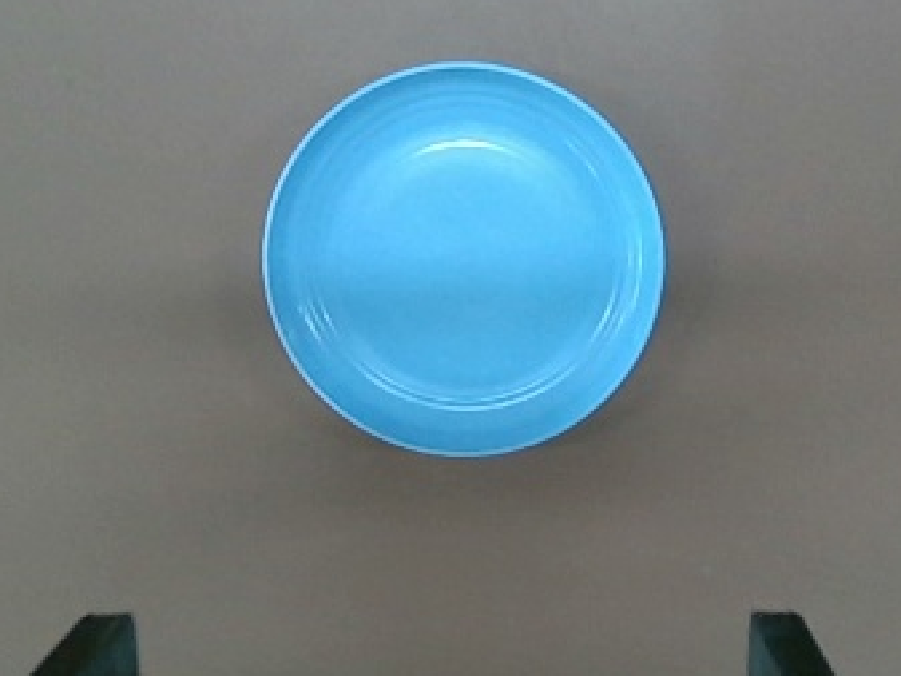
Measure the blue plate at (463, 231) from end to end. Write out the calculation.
Physical size ≈ 19.7 cm
Opposite edges: (263, 260), (664, 260)
Size in pixels = 664 - 263 = 401 px
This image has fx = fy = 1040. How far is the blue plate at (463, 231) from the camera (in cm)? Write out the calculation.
Depth = focal length × physical size / size in pixels = 1040 × 19.7 / 401 = 51.1 cm
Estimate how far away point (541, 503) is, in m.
0.556
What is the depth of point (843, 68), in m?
0.523
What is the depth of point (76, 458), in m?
0.549
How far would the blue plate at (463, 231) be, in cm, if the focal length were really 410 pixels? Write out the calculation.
Depth = focal length × physical size / size in pixels = 410 × 19.7 / 401 = 20.1 cm
